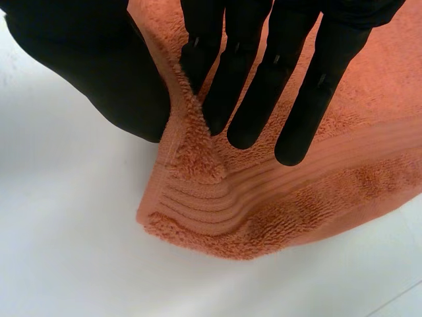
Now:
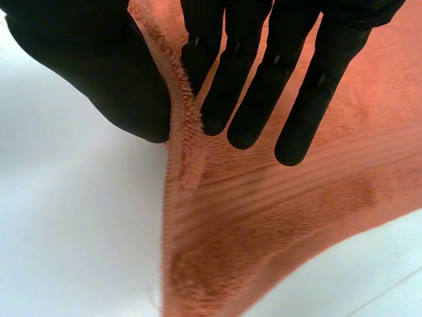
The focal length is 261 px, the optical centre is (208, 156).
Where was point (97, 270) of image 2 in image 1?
[103, 274]
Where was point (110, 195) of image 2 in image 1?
[114, 198]
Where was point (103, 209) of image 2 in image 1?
[108, 212]
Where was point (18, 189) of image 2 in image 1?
[24, 195]
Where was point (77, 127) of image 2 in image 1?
[80, 132]
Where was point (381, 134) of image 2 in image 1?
[389, 129]
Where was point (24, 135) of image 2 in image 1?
[29, 141]
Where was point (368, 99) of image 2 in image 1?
[374, 94]
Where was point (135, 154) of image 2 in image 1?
[138, 156]
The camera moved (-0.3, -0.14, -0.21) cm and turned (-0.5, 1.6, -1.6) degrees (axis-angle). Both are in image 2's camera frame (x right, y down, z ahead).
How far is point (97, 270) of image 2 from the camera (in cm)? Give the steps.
Same point in image 1: (103, 274)
Lens distortion: small
Without the rotation = (103, 274) rotated by (0.5, -1.6, 1.6) degrees = (92, 270)
Disparity in x = 92 - 97 = -5 px, too small to triangulate
Depth ≈ 20.4 cm
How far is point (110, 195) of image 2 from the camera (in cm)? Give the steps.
Same point in image 1: (114, 198)
Lens distortion: small
Without the rotation = (114, 198) rotated by (0.5, -1.6, 1.6) degrees = (105, 193)
Disparity in x = 105 - 110 = -5 px, too small to triangulate
Depth ≈ 20.7 cm
